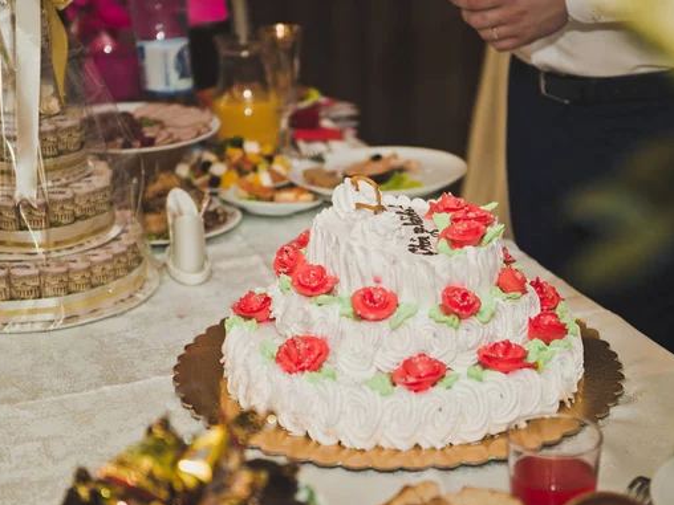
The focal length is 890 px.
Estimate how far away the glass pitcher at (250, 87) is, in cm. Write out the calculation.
Edge pixels: (251, 40), (250, 141)
True span ~ 33.0 cm
Span in pixels = sqrt((251 - 250)**2 + (141 - 40)**2) = 101 px
Distance = focal length * true span / span in pixels = 890 * 33.0 / 101 = 290.8 cm
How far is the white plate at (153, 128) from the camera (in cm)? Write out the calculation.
Edge pixels: (92, 124), (217, 120)
True span ~ 34.4 cm
Span in pixels = sqrt((217 - 92)**2 + (124 - 120)**2) = 125 px
Distance = focal length * true span / span in pixels = 890 * 34.4 / 125 = 244.9 cm
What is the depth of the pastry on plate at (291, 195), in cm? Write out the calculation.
Edge pixels: (273, 196), (315, 196)
True span ~ 11.7 cm
Span in pixels = 315 - 273 = 42 px
Distance = focal length * true span / span in pixels = 890 * 11.7 / 42 = 247.9 cm
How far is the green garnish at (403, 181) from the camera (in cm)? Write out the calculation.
Edge pixels: (379, 186), (421, 182)
True span ~ 12.1 cm
Span in pixels = sqrt((421 - 379)**2 + (186 - 182)**2) = 42 px
Distance = focal length * true span / span in pixels = 890 * 12.1 / 42 = 256.4 cm
